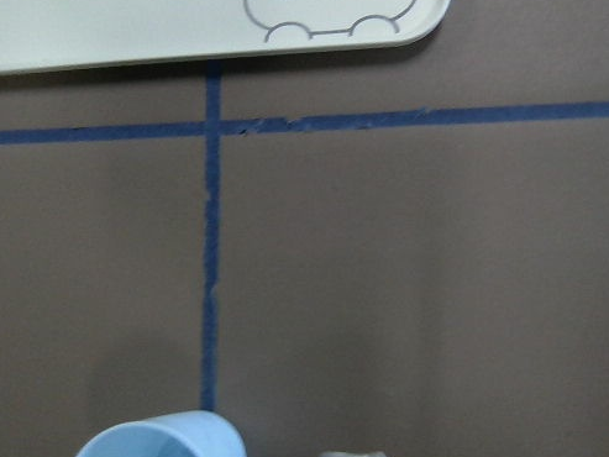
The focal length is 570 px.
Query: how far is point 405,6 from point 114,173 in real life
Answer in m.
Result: 0.215 m
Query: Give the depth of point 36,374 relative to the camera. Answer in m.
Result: 0.367 m
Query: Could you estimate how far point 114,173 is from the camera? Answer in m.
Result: 0.374 m
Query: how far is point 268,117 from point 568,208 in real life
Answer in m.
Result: 0.188 m
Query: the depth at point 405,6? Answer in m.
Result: 0.355 m
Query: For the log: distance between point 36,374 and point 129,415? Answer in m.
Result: 0.068 m
